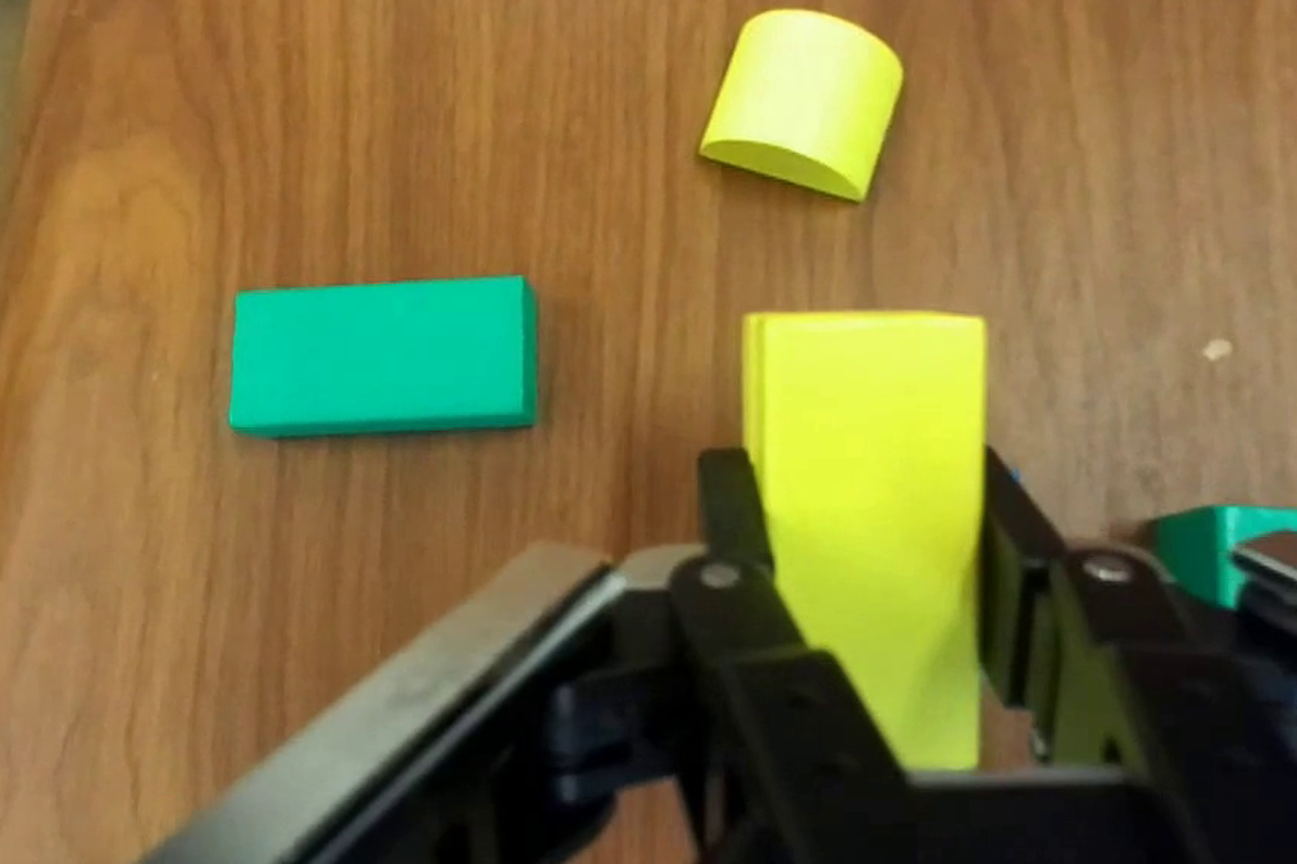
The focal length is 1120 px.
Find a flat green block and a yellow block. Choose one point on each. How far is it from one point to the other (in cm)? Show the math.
Flat green block: pixel (383, 359), depth: about 21.9 cm
Yellow block: pixel (872, 527), depth: about 15.2 cm
Offset across the image: about 8.8 cm
Depth offset = 21.9 - 15.2 = 6.7 cm
Distance = sqrt(offset across the image^2 + depth offset^2) = sqrt(8.8^2 + 6.7^2) = 11.1 cm
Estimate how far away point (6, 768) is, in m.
0.231
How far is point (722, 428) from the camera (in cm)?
23.1
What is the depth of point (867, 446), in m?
0.152
